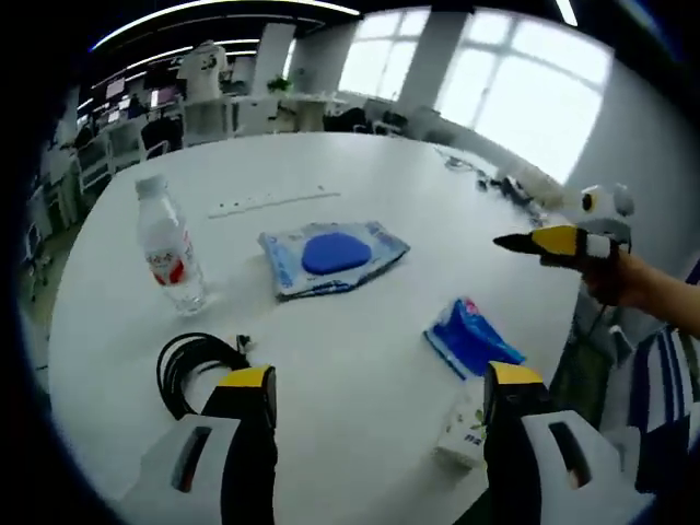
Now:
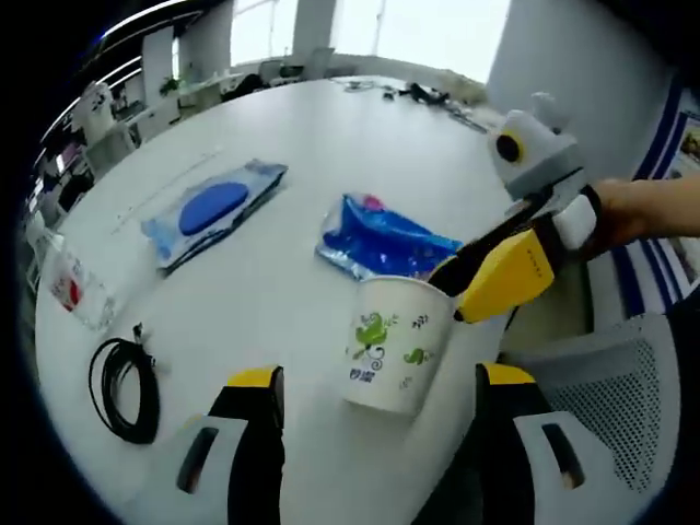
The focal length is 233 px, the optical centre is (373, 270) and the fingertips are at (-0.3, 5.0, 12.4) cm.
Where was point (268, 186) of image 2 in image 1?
[392, 260]
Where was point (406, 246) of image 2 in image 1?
[491, 352]
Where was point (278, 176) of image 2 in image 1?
[401, 254]
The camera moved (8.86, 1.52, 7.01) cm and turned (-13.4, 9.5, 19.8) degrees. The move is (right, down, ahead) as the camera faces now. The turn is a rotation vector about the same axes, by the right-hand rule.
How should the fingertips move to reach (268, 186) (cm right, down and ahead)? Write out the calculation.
In image 1: (392, 260)
Lens distortion: too large to triangulate
Depth: about 26.7 cm
Right of the camera: about -13.8 cm
Down from the camera: about -10.9 cm
Offset = (right, down, depth) - fingertips = (-13.8, -10.9, 26.7) - (-0.3, 5.0, 12.4) = (-13.5, -15.9, 14.3) cm
Would the fingertips close on that exact spot? no
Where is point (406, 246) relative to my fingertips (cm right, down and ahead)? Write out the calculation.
In image 1: (491, 352)
Lens distortion: too large to triangulate
Depth: about 22.1 cm
Right of the camera = (x - centre x) * depth / focal length = (406 - 373) * 22.1 / 233 = 3.1 cm
Down from the camera = (y - centre y) * depth / focal length = (246 - 270) * 22.1 / 233 = -2.3 cm
Offset = (right, down, depth) - fingertips = (3.1, -2.3, 22.1) - (-0.3, 5.0, 12.4) = (3.4, -7.3, 9.7) cm
Would the fingertips close on that exact spot? no
